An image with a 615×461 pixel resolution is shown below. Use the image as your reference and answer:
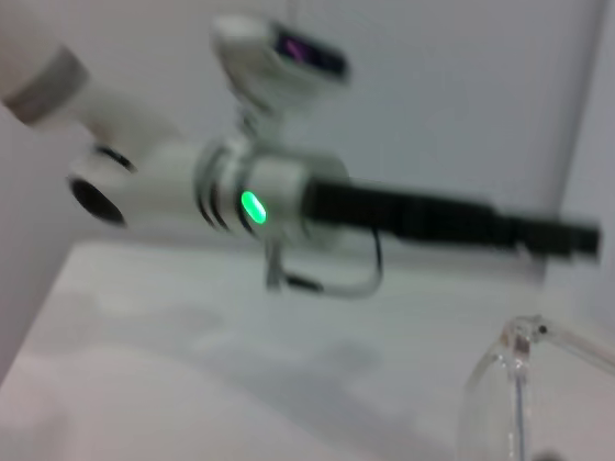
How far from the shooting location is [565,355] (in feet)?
2.233

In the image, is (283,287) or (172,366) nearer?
(172,366)

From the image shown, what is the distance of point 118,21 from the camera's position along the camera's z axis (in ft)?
2.279

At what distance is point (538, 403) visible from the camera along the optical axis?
562 mm

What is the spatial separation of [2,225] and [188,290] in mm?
237

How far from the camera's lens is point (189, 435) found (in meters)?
0.432

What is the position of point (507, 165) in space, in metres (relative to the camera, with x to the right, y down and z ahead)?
(0.251, -0.082, 0.829)

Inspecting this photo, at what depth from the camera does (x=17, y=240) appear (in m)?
0.754

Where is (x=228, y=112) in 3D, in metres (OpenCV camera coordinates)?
(-0.088, -0.132, 0.746)

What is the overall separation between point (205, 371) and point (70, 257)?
25.8 centimetres

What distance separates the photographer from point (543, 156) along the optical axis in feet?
2.734

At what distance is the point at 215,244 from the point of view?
794 mm

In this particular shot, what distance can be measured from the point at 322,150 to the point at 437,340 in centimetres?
26.3

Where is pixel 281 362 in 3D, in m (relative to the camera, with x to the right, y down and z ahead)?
(-0.021, 0.110, 0.554)

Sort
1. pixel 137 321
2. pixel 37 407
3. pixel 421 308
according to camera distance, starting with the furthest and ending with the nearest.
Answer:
pixel 421 308
pixel 137 321
pixel 37 407

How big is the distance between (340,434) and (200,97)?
0.421 m

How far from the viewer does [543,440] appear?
19.95 inches

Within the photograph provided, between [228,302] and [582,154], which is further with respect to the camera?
[582,154]

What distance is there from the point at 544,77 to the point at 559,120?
5.9cm

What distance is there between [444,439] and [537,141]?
1.542 feet

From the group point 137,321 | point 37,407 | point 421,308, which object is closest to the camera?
point 37,407

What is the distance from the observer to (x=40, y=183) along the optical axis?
73.7 cm

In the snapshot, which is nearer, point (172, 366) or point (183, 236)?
point (172, 366)
